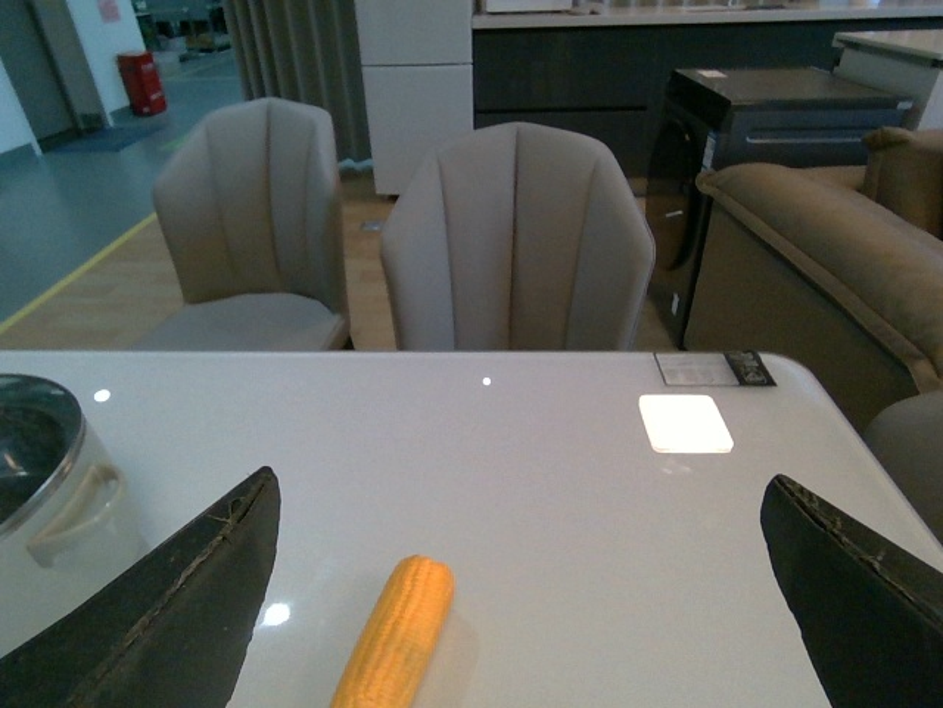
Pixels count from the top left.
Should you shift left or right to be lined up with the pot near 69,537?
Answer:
left
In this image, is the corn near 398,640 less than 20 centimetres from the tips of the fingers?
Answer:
no
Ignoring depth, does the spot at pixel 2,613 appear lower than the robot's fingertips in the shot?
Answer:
yes
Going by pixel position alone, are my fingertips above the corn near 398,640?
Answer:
yes
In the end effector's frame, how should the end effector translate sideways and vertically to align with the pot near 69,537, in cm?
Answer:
26 left, 21 down
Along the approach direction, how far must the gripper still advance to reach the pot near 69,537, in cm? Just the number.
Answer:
18
